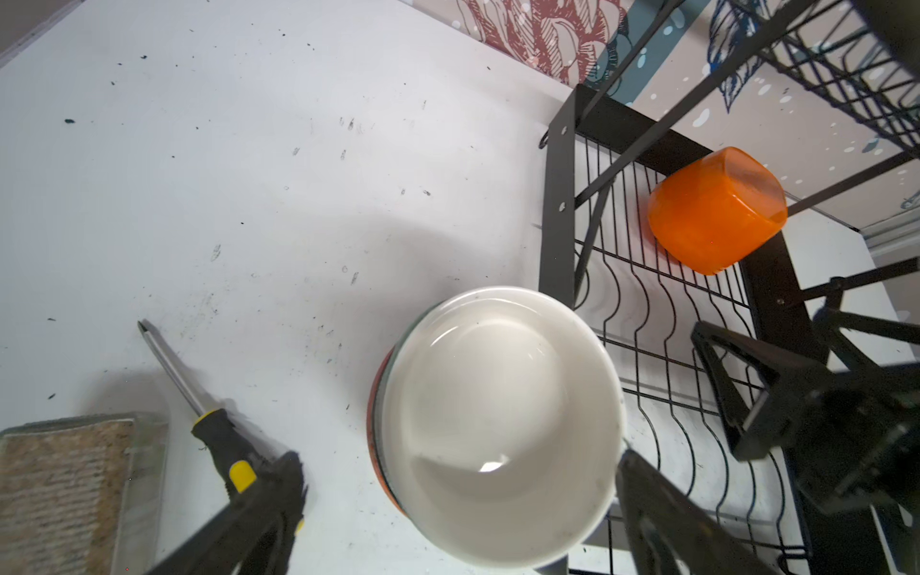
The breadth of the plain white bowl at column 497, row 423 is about eleven centimetres.
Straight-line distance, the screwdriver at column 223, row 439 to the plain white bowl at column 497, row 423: sixteen centimetres.
